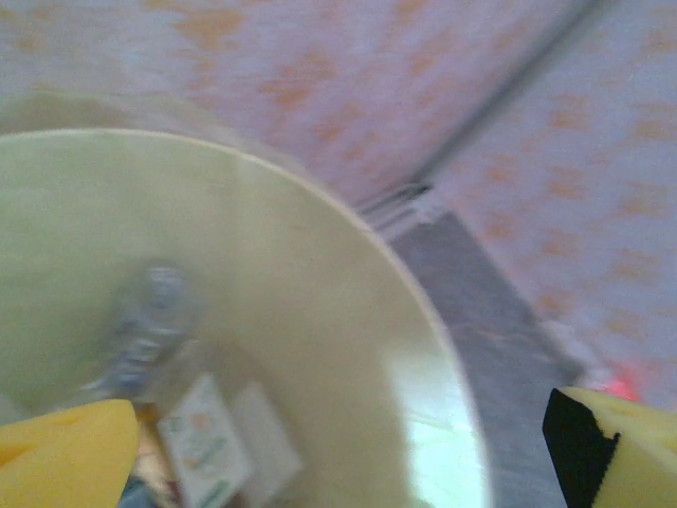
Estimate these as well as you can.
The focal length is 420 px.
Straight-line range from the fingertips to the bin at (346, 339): 16 centimeters.
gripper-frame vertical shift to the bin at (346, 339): 8 centimeters down.
